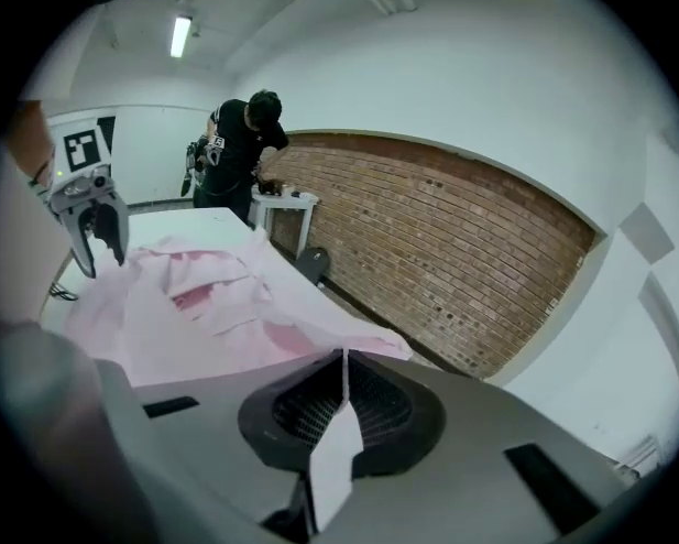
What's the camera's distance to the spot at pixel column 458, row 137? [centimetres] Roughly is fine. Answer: 65
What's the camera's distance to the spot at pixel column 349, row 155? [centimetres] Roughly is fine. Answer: 124
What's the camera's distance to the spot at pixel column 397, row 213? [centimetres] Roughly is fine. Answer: 112
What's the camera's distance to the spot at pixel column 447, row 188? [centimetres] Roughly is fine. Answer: 87
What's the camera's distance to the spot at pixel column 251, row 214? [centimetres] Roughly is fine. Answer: 125
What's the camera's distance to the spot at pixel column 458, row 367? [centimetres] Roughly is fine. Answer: 104
